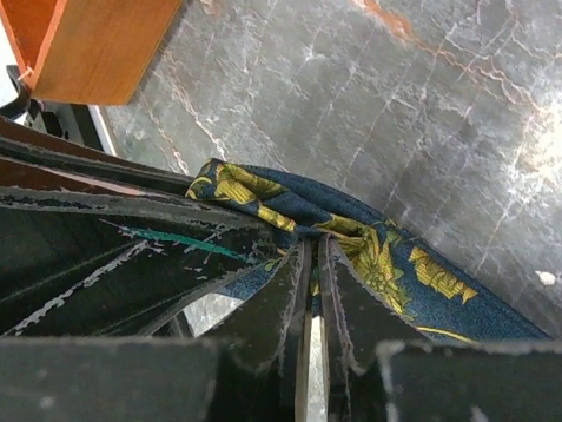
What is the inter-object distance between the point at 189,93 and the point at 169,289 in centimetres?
12.3

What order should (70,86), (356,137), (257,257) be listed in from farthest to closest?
(70,86) → (356,137) → (257,257)

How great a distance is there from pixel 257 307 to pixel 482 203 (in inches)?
3.07

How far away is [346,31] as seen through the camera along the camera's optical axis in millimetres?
169

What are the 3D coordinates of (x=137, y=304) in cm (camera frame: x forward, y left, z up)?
(13.7, 3.7, -2.4)

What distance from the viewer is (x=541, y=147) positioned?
0.127m

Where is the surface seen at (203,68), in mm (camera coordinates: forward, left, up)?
(227, 34, 63)

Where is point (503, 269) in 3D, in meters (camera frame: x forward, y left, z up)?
(0.137, -0.062, -0.016)

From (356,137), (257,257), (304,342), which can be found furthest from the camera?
(356,137)

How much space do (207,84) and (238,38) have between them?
0.089ft

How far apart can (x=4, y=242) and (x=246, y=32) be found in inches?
5.07

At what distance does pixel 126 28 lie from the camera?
0.233 metres

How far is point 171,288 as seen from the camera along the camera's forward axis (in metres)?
0.139

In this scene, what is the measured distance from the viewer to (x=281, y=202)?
14.4cm

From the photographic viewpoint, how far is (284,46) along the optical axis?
0.190 meters

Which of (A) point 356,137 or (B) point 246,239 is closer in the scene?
(B) point 246,239

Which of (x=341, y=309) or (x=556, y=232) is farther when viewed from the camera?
(x=556, y=232)

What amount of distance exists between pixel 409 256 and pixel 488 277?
0.075 ft

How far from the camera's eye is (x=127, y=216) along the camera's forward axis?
12.3 centimetres

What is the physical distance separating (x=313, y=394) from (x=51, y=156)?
83 mm

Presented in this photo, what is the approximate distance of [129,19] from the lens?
0.753 feet

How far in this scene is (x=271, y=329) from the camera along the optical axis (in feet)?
0.277
